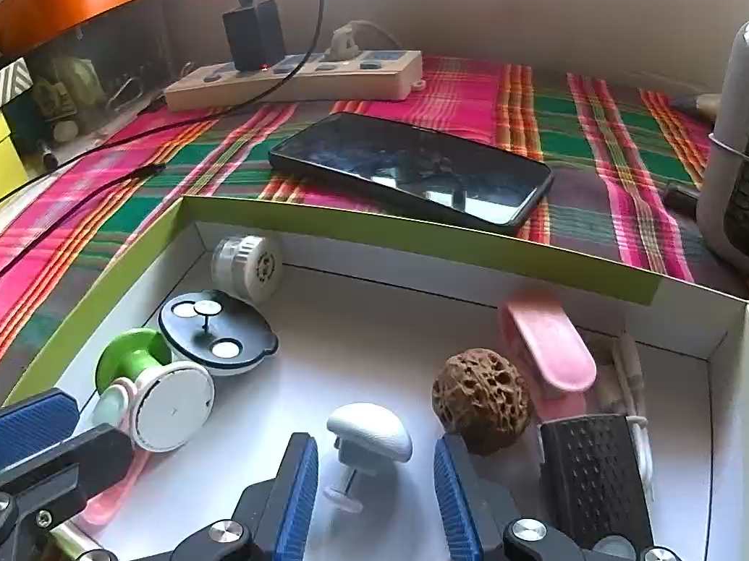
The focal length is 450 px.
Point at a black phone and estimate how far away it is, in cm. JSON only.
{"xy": [429, 174], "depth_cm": 22.7}
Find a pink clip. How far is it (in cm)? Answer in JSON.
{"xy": [546, 347], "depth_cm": 12.9}
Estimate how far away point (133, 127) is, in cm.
39.2
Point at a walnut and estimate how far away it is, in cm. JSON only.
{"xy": [481, 403], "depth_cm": 12.1}
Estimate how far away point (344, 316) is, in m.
0.178
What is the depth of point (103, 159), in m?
0.344
